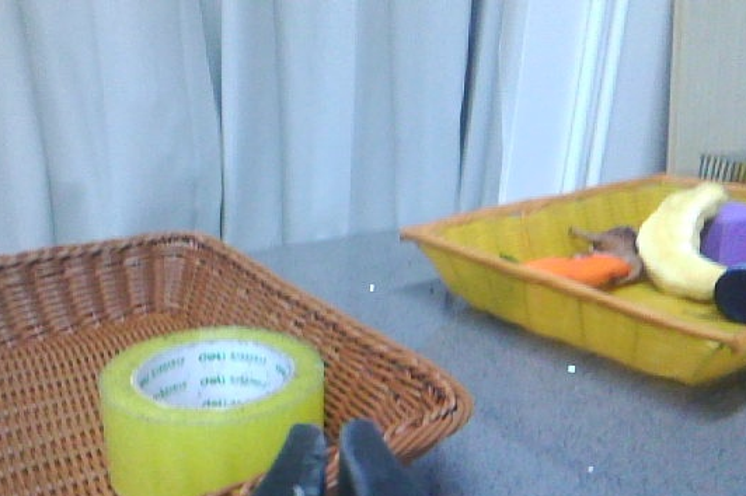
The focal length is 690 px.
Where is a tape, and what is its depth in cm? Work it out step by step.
Pixel: (226, 430)
Edges: (105, 440), (323, 371)
Span in pixels = sqrt((323 - 105)^2 + (440 - 371)^2) = 229 px
True span: about 10.9 cm
Distance from the camera = focal length * true span / span in pixels = 690 * 10.9 / 229 = 32.8 cm
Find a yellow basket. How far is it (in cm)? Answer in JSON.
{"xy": [669, 336], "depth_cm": 43.3}
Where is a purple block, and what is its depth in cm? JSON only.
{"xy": [741, 231], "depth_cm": 63.1}
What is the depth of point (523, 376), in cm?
48.8
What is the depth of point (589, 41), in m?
0.906
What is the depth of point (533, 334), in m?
0.553
